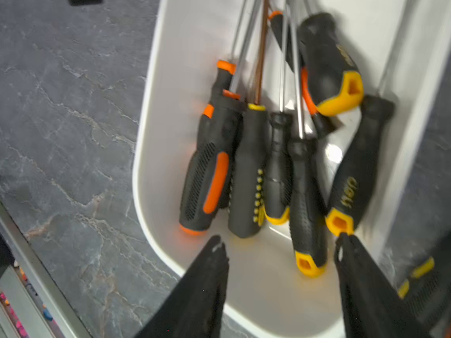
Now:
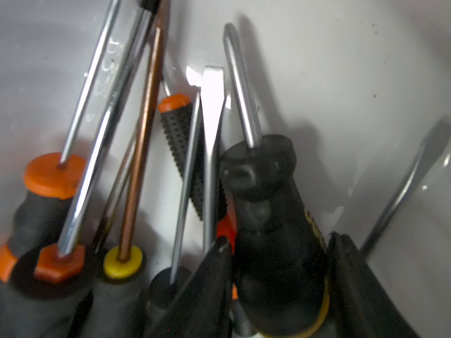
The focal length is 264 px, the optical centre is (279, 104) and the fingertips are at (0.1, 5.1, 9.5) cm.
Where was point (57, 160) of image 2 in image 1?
[224, 58]
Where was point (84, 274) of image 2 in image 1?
[240, 102]
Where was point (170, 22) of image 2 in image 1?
out of view
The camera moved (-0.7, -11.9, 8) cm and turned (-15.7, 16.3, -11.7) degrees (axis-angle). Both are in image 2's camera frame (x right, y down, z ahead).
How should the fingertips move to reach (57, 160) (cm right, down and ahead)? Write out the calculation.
Match in image 1: (224, 58)
Lens distortion: small
With the camera's turn undone = (224, 58) rotated by (15.7, -16.3, 11.7) degrees = (149, -54)
Disparity in y = -54 - 160 = -214 px
Pixels from centre = -54 - 104 = -158 px
Depth = (focal length * move down - pixels from centre * move ahead) / disparity = (264 * (-11.9) - (-158) * 8) / (-214) = (-3141.6 - (-1264)) / (-214) = -1877.6 / (-214) = 8.8 cm
Right of the camera ≈ -7.4 cm
Down from the camera ≈ 1.7 cm
Offset = (right, down, depth) - fingertips = (-7.4, 1.7, 8.8) - (0.1, 5.1, 9.5) = (-7.5, -3.4, -0.7) cm
Between the fingers? no
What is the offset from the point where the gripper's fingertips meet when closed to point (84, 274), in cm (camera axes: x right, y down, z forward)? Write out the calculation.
Match in image 1: (240, 102)
Lens distortion: small
With the camera's turn undone = (240, 102) rotated by (15.7, -16.3, 11.7) degrees = (163, 6)
Disparity in y = 6 - 274 = -268 px
Pixels from centre = 6 - 104 = -98 px
Depth = (focal length * move down - pixels from centre * move ahead) / disparity = (264 * (-11.9) - (-98) * 8) / (-268) = (-3141.6 - (-784)) / (-268) = -2357.6 / (-268) = 8.8 cm
Right of the camera ≈ -6.6 cm
Down from the camera ≈ 5.3 cm
Offset = (right, down, depth) - fingertips = (-6.6, 5.3, 8.8) - (0.1, 5.1, 9.5) = (-6.7, 0.2, -0.7) cm
Between the fingers? no
